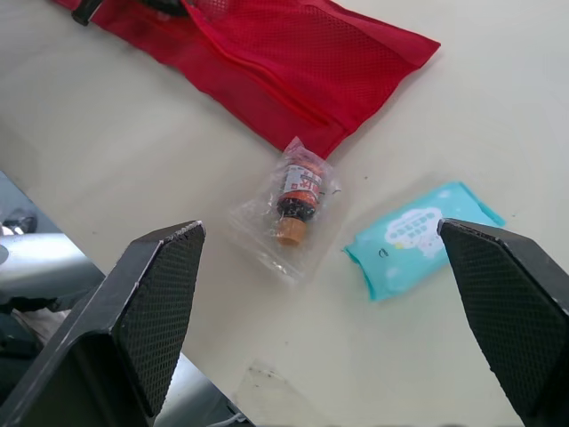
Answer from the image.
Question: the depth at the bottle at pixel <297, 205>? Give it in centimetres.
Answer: Roughly 24.4 centimetres.

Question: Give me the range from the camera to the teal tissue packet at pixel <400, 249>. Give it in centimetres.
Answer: Roughly 21.1 centimetres.

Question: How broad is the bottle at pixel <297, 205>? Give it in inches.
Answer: Roughly 1.1 inches.

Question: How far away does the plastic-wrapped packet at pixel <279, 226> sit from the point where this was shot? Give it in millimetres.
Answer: Roughly 246 millimetres.

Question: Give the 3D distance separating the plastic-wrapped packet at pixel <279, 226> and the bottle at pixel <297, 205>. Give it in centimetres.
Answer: Roughly 2.0 centimetres.

